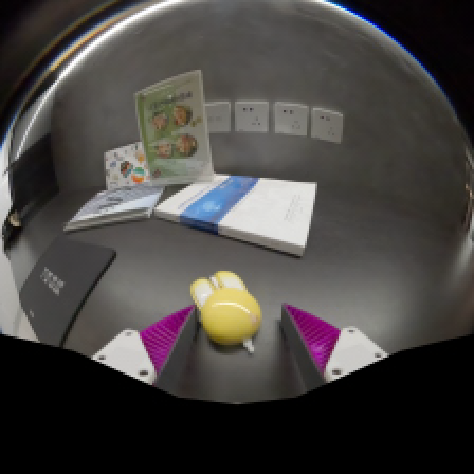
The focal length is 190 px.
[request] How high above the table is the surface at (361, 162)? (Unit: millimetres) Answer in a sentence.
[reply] Its height is 107 millimetres.
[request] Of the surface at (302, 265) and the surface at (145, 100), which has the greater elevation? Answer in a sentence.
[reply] It's the surface at (145, 100).
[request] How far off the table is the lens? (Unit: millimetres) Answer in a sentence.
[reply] The camera is at 191 millimetres.
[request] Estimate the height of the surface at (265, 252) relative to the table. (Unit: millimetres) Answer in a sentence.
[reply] Its height is 0 millimetres.
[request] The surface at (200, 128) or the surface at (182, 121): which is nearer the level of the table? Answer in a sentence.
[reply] It's the surface at (200, 128).
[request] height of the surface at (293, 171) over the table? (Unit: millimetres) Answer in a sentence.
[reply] It's 42 millimetres up.
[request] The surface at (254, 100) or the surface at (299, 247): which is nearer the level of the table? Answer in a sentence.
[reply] The surface at (299, 247) is lower.
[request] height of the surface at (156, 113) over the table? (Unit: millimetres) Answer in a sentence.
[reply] Its height is 227 millimetres.
